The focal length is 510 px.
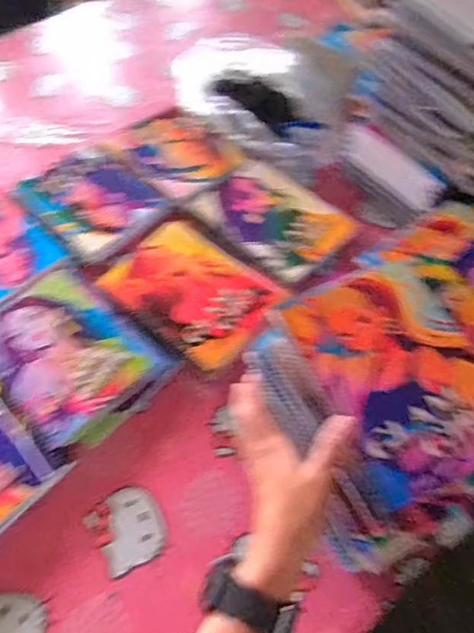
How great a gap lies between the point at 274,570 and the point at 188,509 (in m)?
0.217

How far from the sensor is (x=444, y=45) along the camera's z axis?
593 mm

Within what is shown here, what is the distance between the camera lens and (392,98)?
68.5cm

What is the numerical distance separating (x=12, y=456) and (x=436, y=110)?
2.119 feet

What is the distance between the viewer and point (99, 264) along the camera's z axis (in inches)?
27.17

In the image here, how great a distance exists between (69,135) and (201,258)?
15.31 inches

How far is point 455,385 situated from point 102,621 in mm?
395

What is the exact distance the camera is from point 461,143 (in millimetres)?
637

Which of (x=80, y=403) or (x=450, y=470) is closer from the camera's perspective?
(x=450, y=470)

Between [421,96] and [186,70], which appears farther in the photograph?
[186,70]

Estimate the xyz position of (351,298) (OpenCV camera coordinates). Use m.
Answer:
(0.109, -0.018, 0.499)

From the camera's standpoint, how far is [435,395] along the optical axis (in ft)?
1.488

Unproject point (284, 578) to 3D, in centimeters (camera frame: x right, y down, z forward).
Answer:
(3.0, 17.1, 34.5)

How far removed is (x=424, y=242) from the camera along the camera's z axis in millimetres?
618

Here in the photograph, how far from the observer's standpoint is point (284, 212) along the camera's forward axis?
0.748 meters

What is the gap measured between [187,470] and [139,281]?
0.257m

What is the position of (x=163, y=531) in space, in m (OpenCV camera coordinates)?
(-0.078, 0.224, 0.536)

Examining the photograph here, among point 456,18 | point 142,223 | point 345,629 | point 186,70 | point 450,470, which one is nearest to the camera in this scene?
point 450,470

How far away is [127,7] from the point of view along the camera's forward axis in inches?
58.63

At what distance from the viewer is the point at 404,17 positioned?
2.020ft

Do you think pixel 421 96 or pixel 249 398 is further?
pixel 421 96

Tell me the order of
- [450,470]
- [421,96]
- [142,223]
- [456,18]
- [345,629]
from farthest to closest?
[142,223], [421,96], [456,18], [345,629], [450,470]

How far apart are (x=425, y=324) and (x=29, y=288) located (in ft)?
1.601
